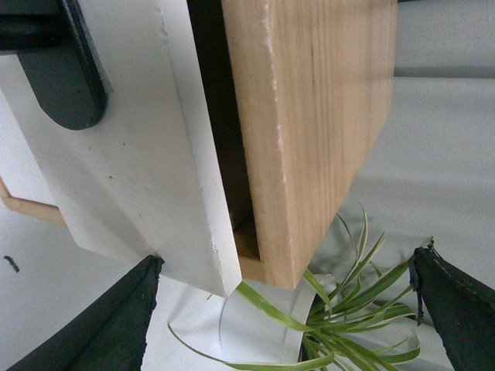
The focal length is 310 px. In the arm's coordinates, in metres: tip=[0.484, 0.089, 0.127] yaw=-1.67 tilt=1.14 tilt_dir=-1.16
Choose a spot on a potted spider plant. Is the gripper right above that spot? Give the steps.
Potted spider plant: pixel (341, 331)
Spot straight below the gripper: (271, 258)
Error right in the picture ~ 0.323 m
Error up in the picture ~ -0.187 m
Picture right, in the arm's axes = (cos(yaw), sin(yaw)) = (cos(-1.67), sin(-1.67)) = (-0.099, -0.995)
Picture up, in the arm's axes = (-sin(yaw), cos(yaw)) = (0.995, -0.099)
Move = error right * picture right + error up * picture up = 0.323 * (-0.099, -0.995) + (-0.187) * (0.995, -0.099) = (-0.218, -0.303) m
Target = tip + move = (0.484, 0.089) + (-0.218, -0.303) = (0.266, -0.214) m
Length of the move = sqrt((-0.218)**2 + (-0.303)**2) = 0.373 m
Lined up (within 0.02 m)? 0.373 >= 0.02, so no
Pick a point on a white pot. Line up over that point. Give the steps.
White pot: pixel (251, 338)
Spot straight below the gripper: (271, 258)
Error right in the picture ~ 0.257 m (measured parallel to the ground, though from here the point appears left of the landing spot)
Error up in the picture ~ -0.190 m
Picture right, in the arm's axes = (cos(yaw), sin(yaw)) = (cos(-1.67), sin(-1.67)) = (-0.099, -0.995)
Picture up, in the arm's axes = (-sin(yaw), cos(yaw)) = (0.995, -0.099)
Move = error right * picture right + error up * picture up = 0.257 * (-0.099, -0.995) + (-0.190) * (0.995, -0.099) = (-0.214, -0.237) m
Target = tip + move = (0.484, 0.089) + (-0.214, -0.237) = (0.270, -0.148) m
Length of the move = sqrt((-0.214)**2 + (-0.237)**2) = 0.319 m
Lined up to begin with (within 0.02 m)? 0.319 >= 0.02, so no
